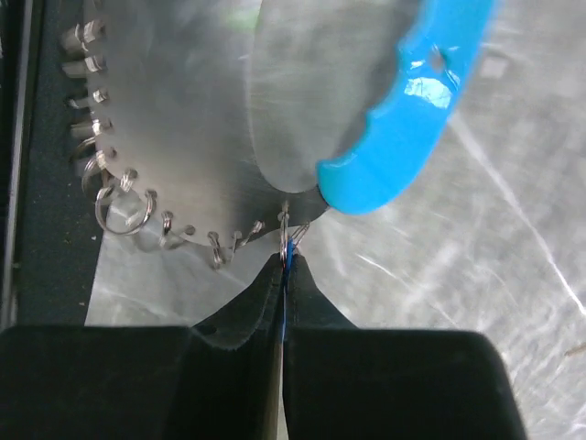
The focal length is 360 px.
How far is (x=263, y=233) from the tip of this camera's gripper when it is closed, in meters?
0.022

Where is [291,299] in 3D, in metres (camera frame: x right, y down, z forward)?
(-0.002, 0.022, 0.098)

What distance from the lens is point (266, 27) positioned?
12.5 centimetres

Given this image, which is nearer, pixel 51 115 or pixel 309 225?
pixel 51 115

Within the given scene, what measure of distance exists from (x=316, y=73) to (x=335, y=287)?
11.2cm

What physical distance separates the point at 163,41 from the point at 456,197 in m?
0.152

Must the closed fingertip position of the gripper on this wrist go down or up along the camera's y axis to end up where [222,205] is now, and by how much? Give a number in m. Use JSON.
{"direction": "up", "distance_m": 0.024}

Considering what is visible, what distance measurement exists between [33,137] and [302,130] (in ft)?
0.322

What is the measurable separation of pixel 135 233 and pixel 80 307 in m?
0.049

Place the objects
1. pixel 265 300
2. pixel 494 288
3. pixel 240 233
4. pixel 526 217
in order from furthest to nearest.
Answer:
pixel 494 288
pixel 526 217
pixel 240 233
pixel 265 300

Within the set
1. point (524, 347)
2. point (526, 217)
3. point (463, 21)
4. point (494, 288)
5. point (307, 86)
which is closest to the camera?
point (463, 21)

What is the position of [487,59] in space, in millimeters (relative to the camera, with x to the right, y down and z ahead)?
(80, -68, 153)

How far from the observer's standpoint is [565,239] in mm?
229

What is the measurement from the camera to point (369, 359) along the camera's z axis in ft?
0.106

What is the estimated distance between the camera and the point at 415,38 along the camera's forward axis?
117 mm

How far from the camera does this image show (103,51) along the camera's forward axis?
118mm

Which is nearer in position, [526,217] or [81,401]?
[81,401]

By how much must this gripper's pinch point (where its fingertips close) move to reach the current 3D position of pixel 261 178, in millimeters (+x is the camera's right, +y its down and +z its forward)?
(-11, -35, 2)

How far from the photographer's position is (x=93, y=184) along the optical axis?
13.9 centimetres

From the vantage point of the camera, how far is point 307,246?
179 mm

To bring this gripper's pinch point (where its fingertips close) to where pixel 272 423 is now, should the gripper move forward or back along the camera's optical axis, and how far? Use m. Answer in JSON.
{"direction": "back", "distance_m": 0.067}

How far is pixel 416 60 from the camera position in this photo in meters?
0.120

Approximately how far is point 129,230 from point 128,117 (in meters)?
0.049

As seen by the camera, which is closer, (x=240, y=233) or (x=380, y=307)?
(x=240, y=233)

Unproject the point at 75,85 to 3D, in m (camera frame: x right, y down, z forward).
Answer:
(-0.077, -0.045, 0.122)

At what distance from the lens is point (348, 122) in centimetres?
15.1
